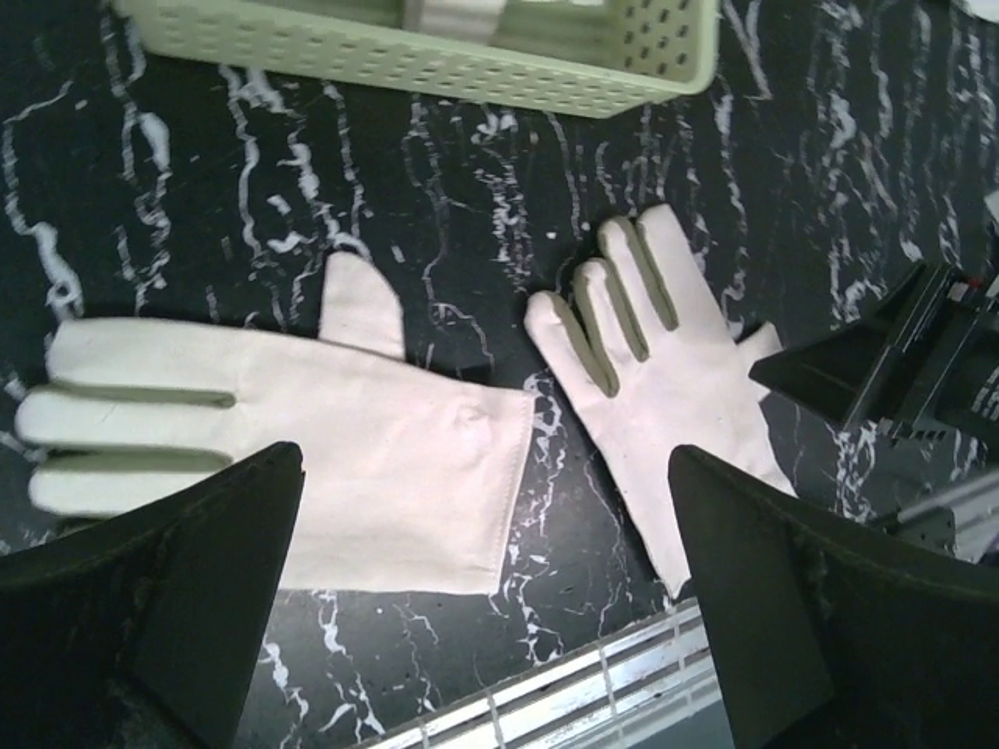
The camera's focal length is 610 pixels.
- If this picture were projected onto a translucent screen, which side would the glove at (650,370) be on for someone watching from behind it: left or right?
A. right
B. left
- B
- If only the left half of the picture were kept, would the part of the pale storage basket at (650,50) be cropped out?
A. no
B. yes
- B
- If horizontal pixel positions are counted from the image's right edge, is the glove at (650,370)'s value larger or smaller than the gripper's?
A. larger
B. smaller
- B
